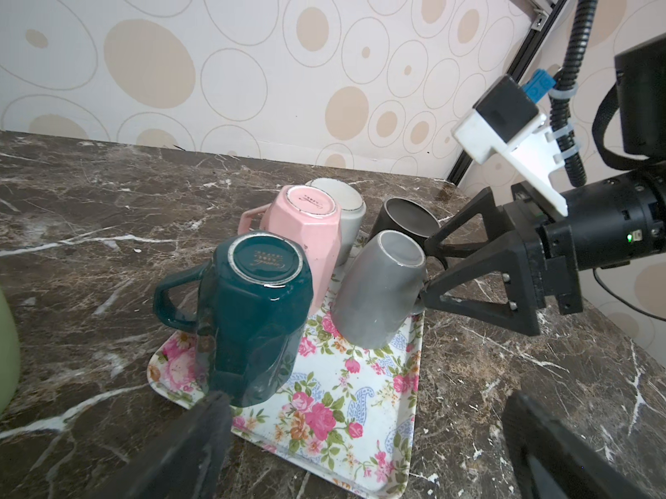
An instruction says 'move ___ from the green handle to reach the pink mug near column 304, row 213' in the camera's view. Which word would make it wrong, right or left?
left
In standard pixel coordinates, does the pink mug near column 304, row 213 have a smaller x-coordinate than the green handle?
no
